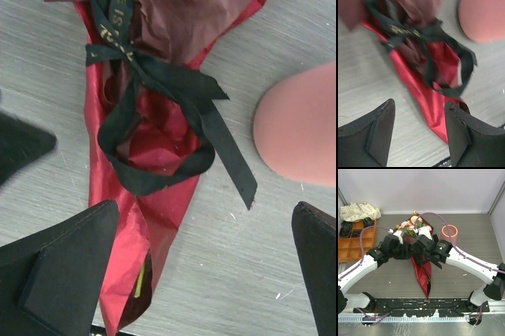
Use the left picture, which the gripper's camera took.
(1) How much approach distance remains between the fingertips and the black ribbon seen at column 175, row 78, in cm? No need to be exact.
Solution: 15 cm.
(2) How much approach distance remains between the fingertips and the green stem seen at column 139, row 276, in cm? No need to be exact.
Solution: 3 cm.
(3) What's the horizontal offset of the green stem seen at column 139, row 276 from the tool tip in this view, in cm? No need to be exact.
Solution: Left 7 cm.
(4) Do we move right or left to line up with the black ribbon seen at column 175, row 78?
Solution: Left.
